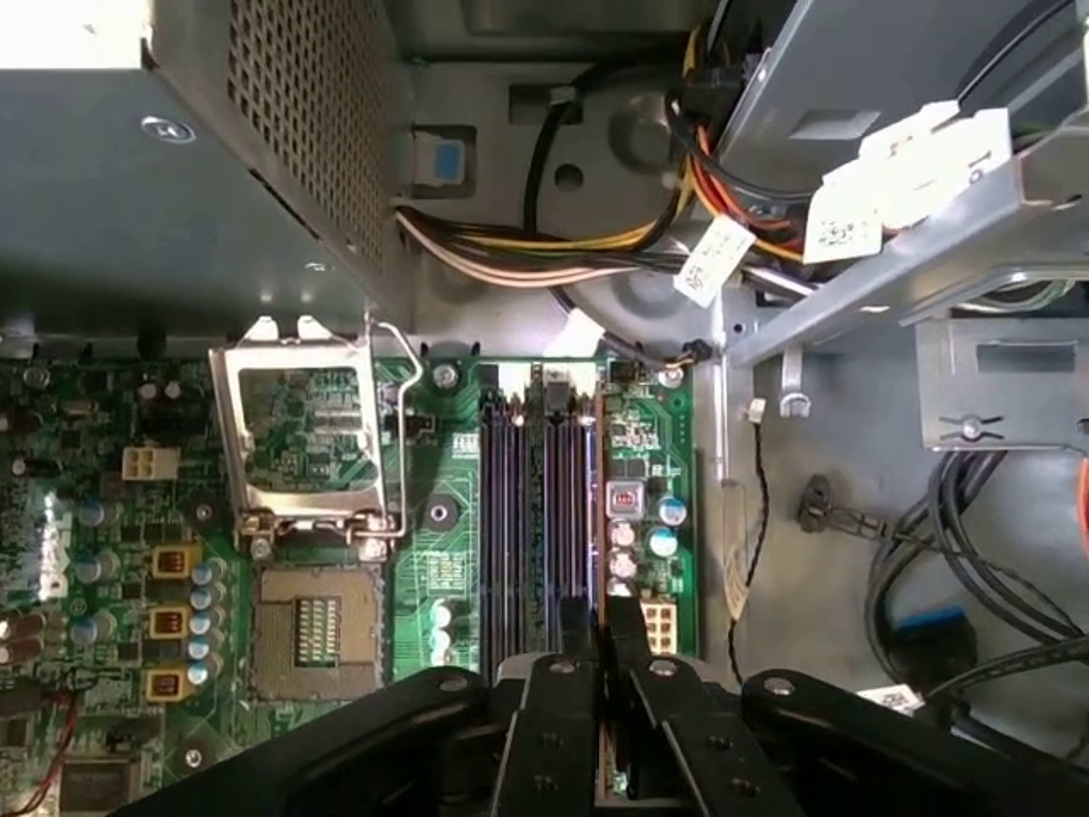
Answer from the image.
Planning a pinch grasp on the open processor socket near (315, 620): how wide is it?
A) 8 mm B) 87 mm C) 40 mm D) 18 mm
C
